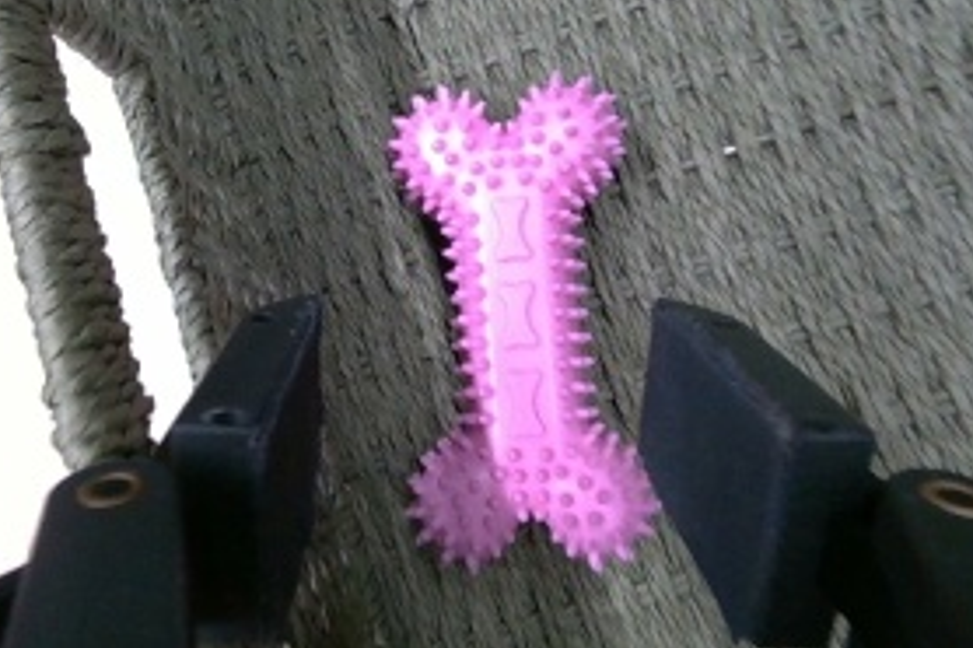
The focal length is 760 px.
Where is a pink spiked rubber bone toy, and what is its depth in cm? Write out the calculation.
Location: (530, 464)
Edge pixels: (498, 122), (534, 516)
Size in pixels = sqrt((534 - 498)^2 + (516 - 122)^2) = 396 px
True size ≈ 9.3 cm
Depth = focal length * true size / size in pixels = 760 * 9.3 / 396 = 17.8 cm
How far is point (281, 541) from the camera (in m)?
0.079
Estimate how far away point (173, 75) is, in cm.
18.3
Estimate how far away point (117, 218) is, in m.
0.234
